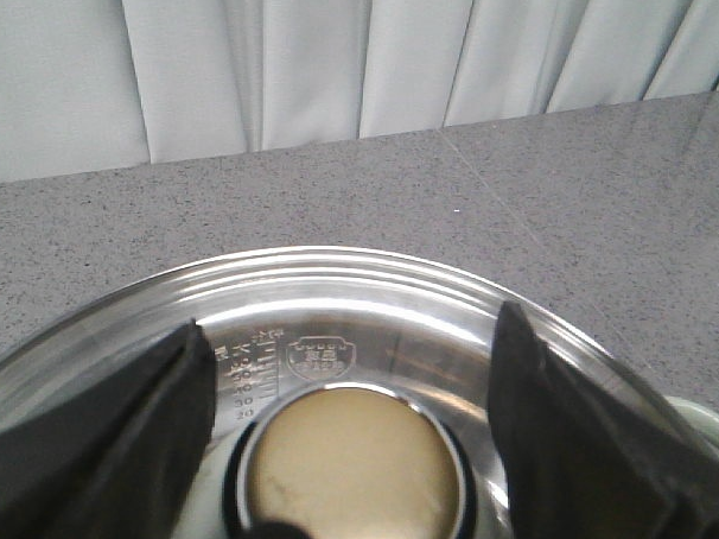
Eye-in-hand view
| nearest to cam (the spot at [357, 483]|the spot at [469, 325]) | the spot at [357, 483] |
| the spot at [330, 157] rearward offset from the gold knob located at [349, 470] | 42.0 cm |
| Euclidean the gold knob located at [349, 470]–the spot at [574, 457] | 4.0 cm |
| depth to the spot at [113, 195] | 45.8 cm |
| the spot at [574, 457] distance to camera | 8.4 cm |
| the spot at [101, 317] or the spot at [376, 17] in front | the spot at [101, 317] |
